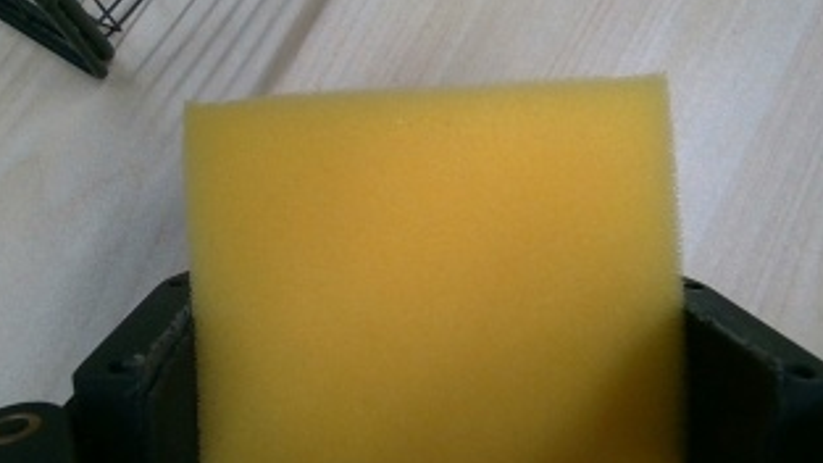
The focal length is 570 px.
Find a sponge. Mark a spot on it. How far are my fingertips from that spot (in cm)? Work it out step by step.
Where the fingertips would meet: pixel (424, 301), depth ≈ 11.4 cm
Sponge: pixel (432, 453), depth ≈ 8.0 cm
Ahead = object depth − fingertip depth = 8.0 − 11.4 = -3.4 cm
Right of the fingertips ≈ -0.2 cm
Down from the fingertips ≈ 1.9 cm
Total distance = √(ahead² + right² + down²) = √((-3.4)² + (-0.2)² + 1.9²) = 3.9 cm
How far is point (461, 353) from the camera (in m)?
0.080
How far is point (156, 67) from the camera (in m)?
0.137
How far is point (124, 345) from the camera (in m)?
0.072
